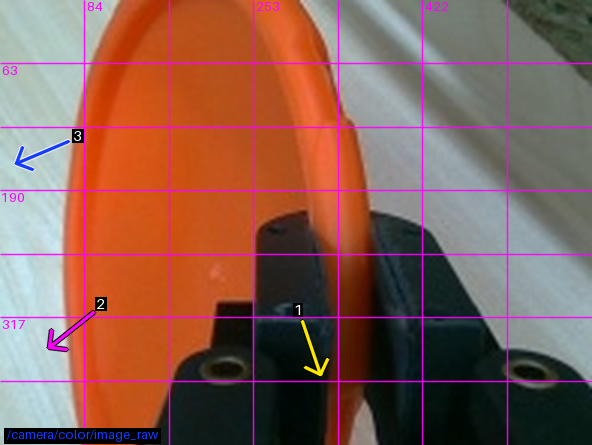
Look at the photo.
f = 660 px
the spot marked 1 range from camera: 7.5 cm
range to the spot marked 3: 24.2 cm
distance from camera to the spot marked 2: 22.0 cm
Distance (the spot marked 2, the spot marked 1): 17.1 cm
